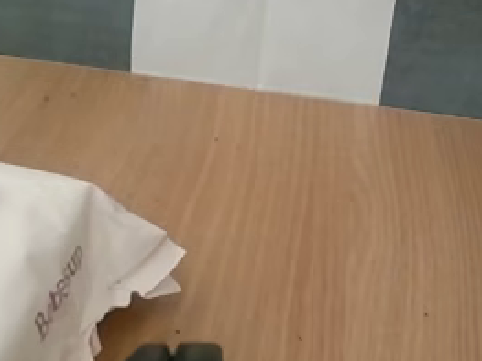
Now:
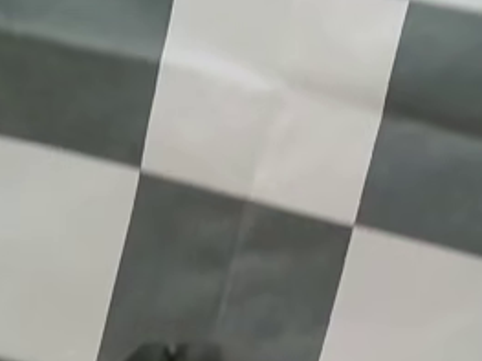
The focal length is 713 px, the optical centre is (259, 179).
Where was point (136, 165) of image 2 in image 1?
out of view
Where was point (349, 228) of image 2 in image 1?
out of view
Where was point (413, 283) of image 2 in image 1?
out of view
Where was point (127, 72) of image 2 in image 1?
out of view
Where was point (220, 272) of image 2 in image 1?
out of view
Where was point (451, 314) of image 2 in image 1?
out of view
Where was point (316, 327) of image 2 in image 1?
out of view
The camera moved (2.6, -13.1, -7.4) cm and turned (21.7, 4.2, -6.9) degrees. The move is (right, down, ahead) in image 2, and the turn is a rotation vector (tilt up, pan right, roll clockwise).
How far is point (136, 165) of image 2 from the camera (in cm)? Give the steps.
Same point in image 1: out of view, so can't triangulate
Estimated depth ≈ 49.9 cm
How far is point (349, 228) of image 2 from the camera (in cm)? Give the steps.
Same point in image 1: out of view, so can't triangulate
Estimated depth ≈ 48.4 cm
